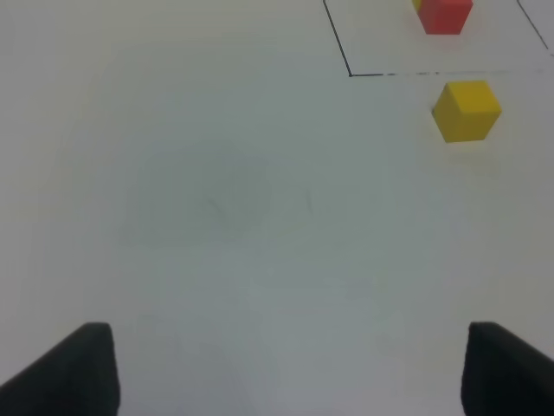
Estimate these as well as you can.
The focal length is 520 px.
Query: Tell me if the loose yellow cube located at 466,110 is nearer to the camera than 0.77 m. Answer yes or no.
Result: Yes.
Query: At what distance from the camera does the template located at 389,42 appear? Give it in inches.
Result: 22.3 in from the camera.
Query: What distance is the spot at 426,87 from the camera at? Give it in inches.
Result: I'd estimate 20.9 in.
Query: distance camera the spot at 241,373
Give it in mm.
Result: Depth: 352 mm.
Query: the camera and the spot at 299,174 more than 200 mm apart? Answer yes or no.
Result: Yes.
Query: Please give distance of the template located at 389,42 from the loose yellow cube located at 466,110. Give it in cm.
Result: Roughly 14.7 cm.
